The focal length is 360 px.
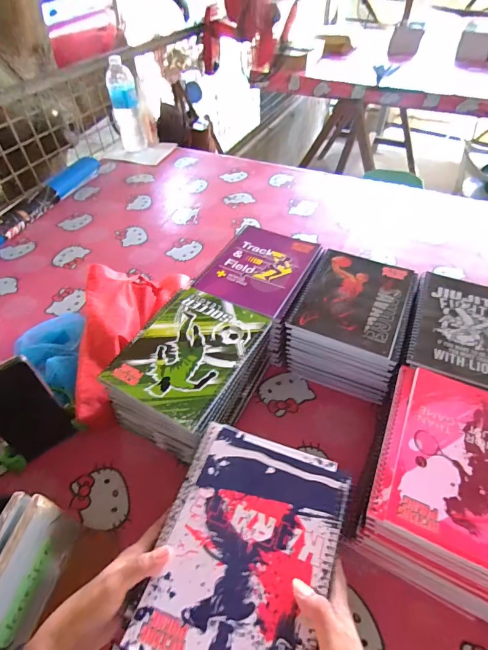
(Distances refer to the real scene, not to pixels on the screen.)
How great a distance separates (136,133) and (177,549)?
3.840 ft

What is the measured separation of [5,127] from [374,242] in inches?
37.41

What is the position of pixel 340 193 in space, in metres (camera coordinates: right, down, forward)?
(0.263, -0.361, 0.997)

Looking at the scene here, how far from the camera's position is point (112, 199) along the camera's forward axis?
996mm

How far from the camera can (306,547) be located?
339 mm

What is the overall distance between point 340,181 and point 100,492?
96.1 cm

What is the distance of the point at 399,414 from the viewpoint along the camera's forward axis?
432mm

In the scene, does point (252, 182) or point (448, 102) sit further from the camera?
point (448, 102)

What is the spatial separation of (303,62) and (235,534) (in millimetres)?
2178

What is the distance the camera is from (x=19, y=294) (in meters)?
0.748

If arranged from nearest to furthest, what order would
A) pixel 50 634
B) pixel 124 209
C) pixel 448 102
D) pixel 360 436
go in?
pixel 50 634, pixel 360 436, pixel 124 209, pixel 448 102

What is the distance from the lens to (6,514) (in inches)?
14.16

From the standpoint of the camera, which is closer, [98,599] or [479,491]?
[98,599]

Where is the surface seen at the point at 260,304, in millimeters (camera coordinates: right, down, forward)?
(25, -31, 556)

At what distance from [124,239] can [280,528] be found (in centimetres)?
73.1

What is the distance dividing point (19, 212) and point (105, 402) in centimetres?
64.1

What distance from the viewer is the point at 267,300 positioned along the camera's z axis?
22.09 inches

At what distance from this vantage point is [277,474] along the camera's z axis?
385 mm

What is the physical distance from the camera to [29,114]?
95.0cm

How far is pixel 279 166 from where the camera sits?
109.7cm

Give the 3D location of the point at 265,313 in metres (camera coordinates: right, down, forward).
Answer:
(0.032, -0.017, 0.541)

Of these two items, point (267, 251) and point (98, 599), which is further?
point (267, 251)

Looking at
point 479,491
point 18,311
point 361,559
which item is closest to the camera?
point 479,491
